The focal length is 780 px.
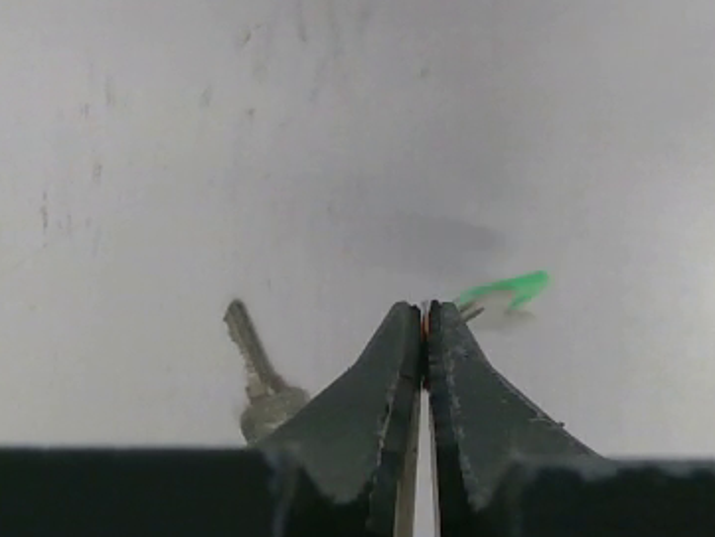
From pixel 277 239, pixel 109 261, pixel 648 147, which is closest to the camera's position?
pixel 648 147

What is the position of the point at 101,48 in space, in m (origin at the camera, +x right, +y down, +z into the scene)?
(-0.086, -0.074, 0.265)

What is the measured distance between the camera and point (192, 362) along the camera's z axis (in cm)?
26.4

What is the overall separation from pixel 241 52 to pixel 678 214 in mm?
144

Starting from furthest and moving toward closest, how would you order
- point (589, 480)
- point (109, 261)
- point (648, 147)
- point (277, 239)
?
1. point (109, 261)
2. point (277, 239)
3. point (648, 147)
4. point (589, 480)

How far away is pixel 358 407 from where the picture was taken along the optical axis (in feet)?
0.306

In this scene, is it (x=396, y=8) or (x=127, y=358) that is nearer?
(x=396, y=8)

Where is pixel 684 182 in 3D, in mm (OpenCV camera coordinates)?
(93, -24, 211)

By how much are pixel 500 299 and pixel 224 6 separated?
0.129m

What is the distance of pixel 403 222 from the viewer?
0.238m

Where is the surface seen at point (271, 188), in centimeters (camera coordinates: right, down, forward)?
(-2.7, -2.6, 25.0)

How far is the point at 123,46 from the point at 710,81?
18.7 cm

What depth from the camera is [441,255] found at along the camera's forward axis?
0.235 metres

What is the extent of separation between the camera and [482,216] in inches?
9.06

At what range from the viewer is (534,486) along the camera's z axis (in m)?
0.033

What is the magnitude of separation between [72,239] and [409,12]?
0.455 feet

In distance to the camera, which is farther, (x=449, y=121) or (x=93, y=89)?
(x=93, y=89)

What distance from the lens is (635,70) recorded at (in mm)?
213

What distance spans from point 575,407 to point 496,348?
2.9cm

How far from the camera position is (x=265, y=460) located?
0.035 m

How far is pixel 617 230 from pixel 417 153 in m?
0.064

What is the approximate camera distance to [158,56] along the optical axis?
258 millimetres
